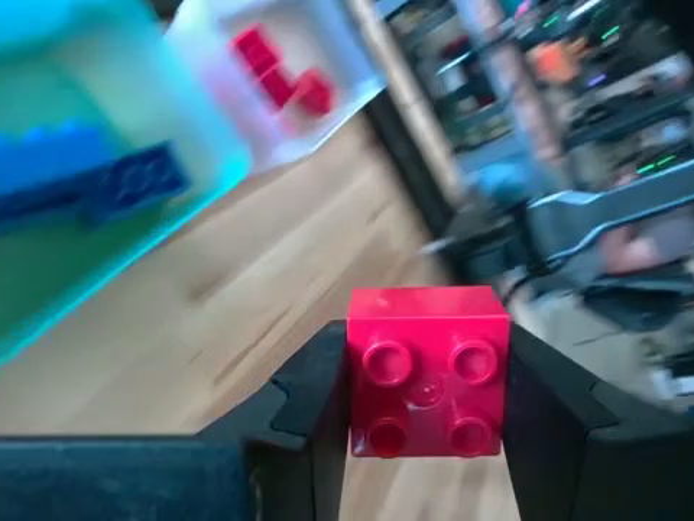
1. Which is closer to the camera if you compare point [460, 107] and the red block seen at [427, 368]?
The red block seen at [427, 368].
